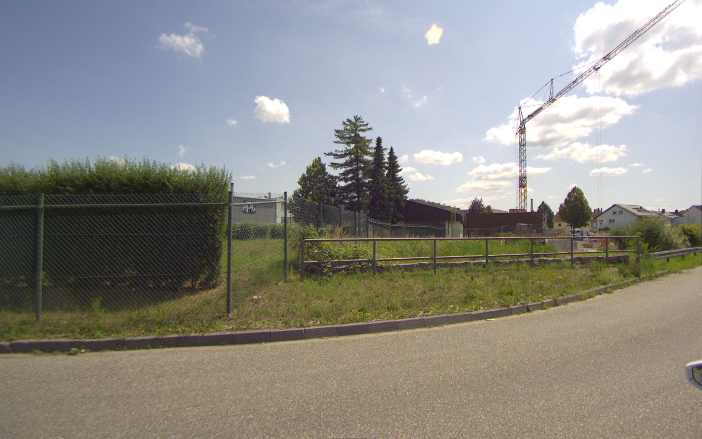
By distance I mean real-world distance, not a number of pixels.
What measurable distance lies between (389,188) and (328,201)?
8868 mm

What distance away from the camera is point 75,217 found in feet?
24.7

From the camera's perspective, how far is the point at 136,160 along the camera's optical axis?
24.4 feet

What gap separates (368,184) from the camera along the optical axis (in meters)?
50.1

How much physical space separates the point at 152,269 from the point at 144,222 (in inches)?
38.1

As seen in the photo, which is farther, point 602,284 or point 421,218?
point 421,218

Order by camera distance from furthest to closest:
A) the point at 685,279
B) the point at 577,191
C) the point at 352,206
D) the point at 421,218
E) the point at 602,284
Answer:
1. the point at 577,191
2. the point at 352,206
3. the point at 421,218
4. the point at 685,279
5. the point at 602,284

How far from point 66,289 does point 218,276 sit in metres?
2.96

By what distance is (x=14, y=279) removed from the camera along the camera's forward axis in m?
7.94

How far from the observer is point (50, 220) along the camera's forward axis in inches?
290

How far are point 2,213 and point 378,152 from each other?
149 feet

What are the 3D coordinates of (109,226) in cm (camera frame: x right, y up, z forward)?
(-506, -9, 747)

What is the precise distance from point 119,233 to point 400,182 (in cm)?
4890

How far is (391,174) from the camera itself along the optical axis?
54.0 m

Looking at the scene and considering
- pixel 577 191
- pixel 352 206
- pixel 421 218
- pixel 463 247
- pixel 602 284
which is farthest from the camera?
pixel 577 191

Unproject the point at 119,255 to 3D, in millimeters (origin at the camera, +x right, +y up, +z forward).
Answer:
(-4925, -678, 7558)

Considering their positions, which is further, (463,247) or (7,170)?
(463,247)

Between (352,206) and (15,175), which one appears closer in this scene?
(15,175)

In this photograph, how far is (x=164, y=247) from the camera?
25.0 ft

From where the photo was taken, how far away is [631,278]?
37.5 ft

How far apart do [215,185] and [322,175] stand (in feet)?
153

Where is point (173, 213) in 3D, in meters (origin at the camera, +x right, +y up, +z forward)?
(-3.72, 0.17, 7.43)

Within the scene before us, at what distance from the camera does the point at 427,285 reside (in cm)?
846
